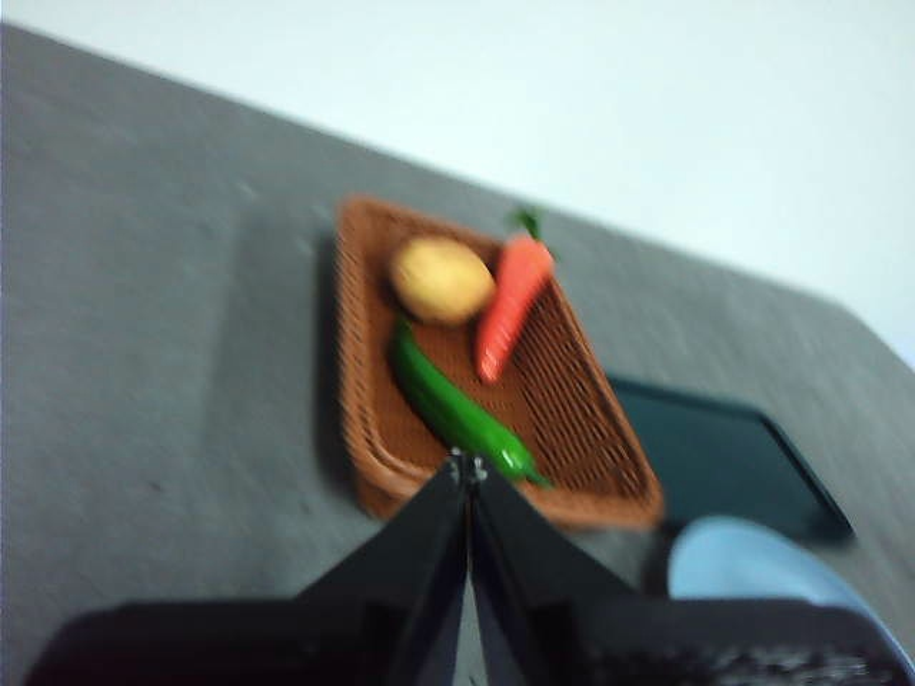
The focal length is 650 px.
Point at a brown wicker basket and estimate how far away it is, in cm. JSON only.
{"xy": [589, 452], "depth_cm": 43.1}
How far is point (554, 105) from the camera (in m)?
0.779
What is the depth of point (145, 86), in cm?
63.5
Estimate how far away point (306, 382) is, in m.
0.424
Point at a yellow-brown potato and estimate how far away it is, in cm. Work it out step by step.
Pixel: (442, 279)
Edge pixels: (403, 243), (474, 315)
Size in pixels = sqrt((474 - 403)**2 + (315 - 243)**2) = 101 px
Actual size ~ 7.9 cm
Distance from the camera = focal length * actual size / size in pixels = 650 * 7.9 / 101 = 50.8 cm
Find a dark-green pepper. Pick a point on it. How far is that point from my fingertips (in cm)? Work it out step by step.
Where the fingertips would meet: pixel (467, 474), depth ~ 13.3 cm
Dark-green pepper: pixel (455, 406), depth ~ 40.8 cm
Forward = object depth - fingertip depth = 40.8 - 13.3 = 27.5 cm
Right of the fingertips ~ -0.8 cm
Down from the fingertips ~ 1.3 cm
Total distance = sqrt(forward**2 + right**2 + down**2) = sqrt(27.5**2 + (-0.8)**2 + 1.3**2) = 27.5 cm
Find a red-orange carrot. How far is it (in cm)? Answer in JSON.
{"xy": [509, 303], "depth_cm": 51.4}
